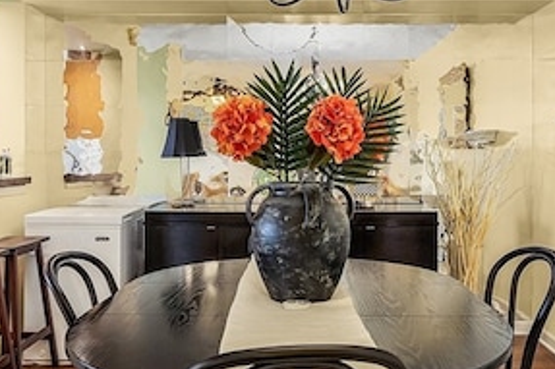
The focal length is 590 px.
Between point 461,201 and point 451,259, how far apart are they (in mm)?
395

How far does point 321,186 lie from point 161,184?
104 inches

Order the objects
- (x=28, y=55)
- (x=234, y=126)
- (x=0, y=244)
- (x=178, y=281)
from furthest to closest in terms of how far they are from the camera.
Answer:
(x=28, y=55)
(x=0, y=244)
(x=178, y=281)
(x=234, y=126)

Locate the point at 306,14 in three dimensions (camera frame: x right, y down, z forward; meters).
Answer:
(0.20, -1.18, 3.96)

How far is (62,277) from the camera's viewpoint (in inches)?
138

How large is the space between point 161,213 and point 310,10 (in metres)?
1.68

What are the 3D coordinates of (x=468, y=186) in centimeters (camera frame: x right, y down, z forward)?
(131, 1, 397)

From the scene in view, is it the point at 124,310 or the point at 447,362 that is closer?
the point at 447,362

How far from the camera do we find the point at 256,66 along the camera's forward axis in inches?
160

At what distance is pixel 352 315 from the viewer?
5.59ft

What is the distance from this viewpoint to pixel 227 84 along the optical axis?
4.11 metres

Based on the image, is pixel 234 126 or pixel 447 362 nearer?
pixel 447 362

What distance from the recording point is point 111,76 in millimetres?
4144

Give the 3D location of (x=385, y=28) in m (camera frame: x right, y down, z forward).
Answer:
(0.77, -1.11, 4.04)

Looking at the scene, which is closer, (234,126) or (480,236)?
(234,126)

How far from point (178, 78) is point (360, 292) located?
2.57 m

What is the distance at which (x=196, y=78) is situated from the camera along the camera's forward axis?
4114 millimetres

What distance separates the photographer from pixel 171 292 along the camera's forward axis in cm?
206

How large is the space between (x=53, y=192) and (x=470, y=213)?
285 centimetres

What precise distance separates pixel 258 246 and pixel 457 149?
270cm

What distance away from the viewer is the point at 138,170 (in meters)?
4.18

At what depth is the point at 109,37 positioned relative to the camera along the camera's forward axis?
4.12m

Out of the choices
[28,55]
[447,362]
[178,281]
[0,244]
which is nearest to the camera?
[447,362]
